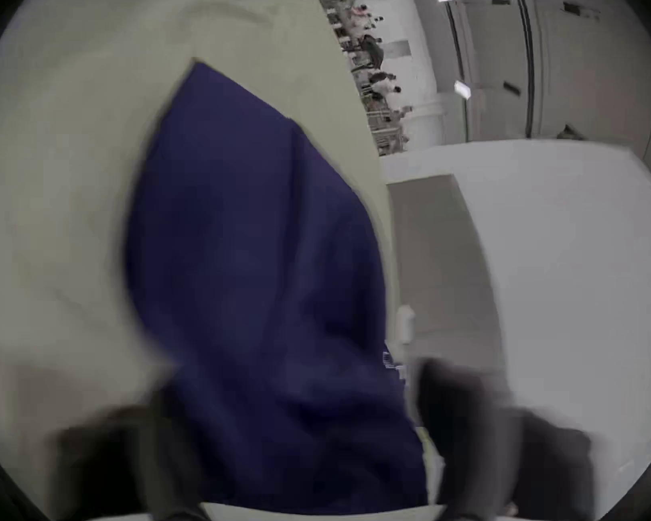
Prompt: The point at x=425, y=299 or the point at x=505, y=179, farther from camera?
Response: the point at x=505, y=179

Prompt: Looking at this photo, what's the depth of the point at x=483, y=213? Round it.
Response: roughly 38 in

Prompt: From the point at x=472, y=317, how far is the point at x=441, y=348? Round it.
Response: roughly 6 in

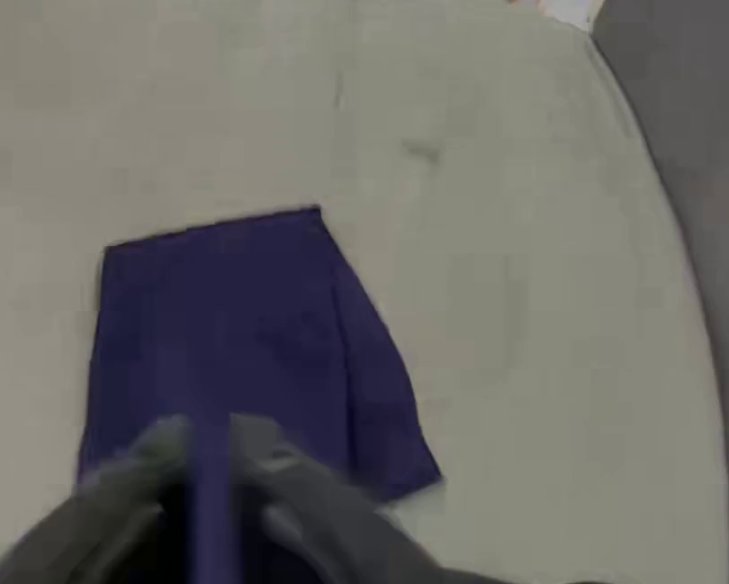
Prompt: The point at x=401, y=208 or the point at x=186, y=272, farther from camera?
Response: the point at x=401, y=208

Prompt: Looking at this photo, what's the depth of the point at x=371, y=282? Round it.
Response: roughly 14 in

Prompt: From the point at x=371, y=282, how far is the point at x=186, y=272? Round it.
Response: roughly 5 in

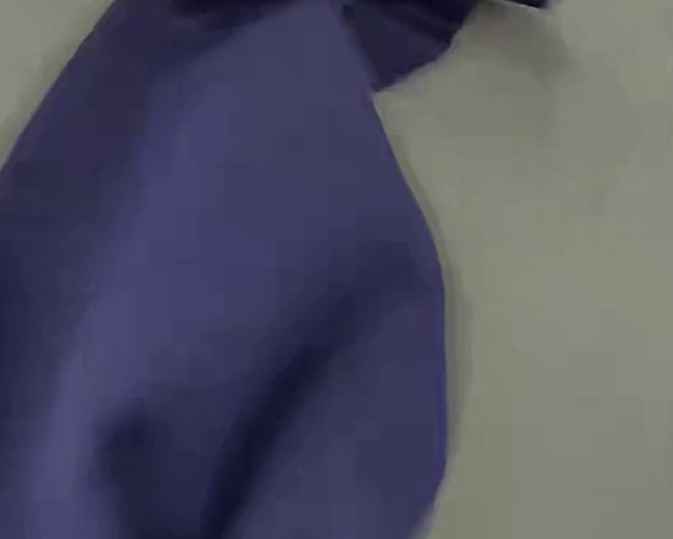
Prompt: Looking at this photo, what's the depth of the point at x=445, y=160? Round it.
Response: roughly 7 in

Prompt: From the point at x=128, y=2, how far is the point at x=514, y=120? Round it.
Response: roughly 7 in

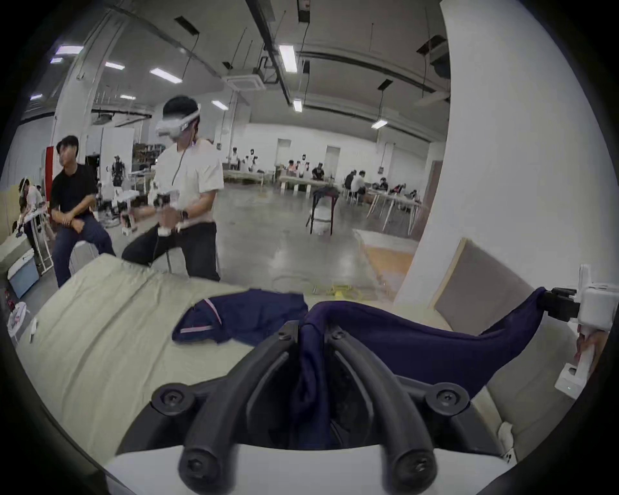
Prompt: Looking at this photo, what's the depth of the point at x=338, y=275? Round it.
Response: roughly 74 in

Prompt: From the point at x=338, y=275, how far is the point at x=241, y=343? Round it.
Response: roughly 59 in

